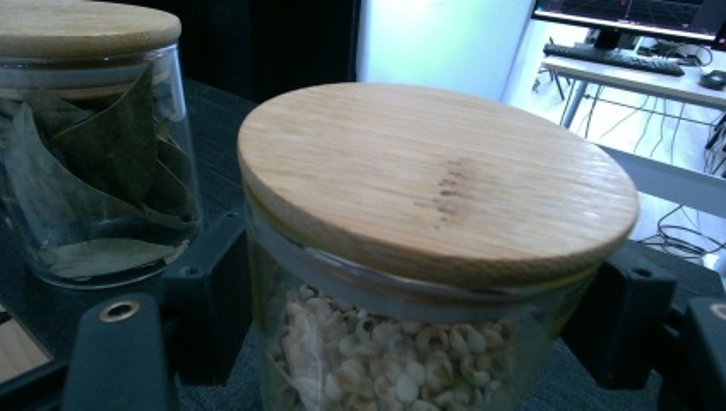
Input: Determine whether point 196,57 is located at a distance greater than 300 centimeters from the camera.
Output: No.
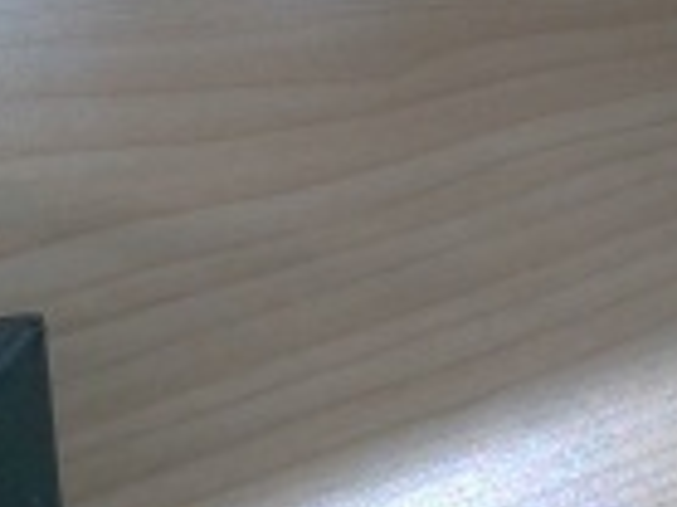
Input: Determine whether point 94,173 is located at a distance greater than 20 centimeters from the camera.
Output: No.
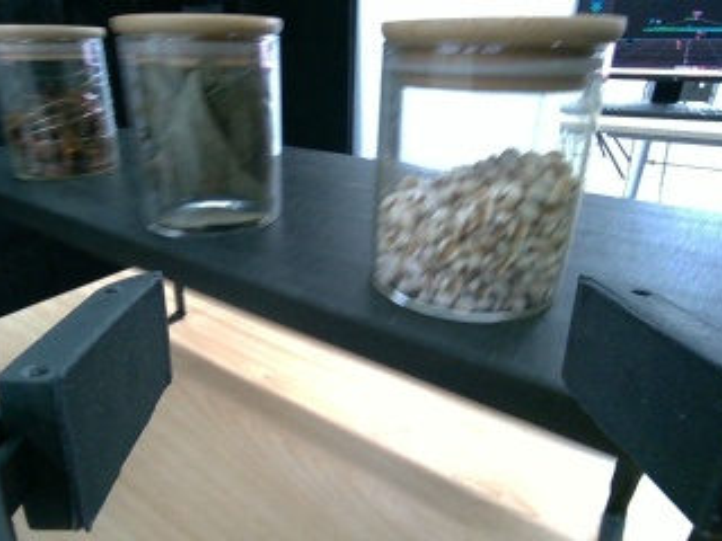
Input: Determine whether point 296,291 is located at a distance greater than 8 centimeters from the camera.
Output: Yes.
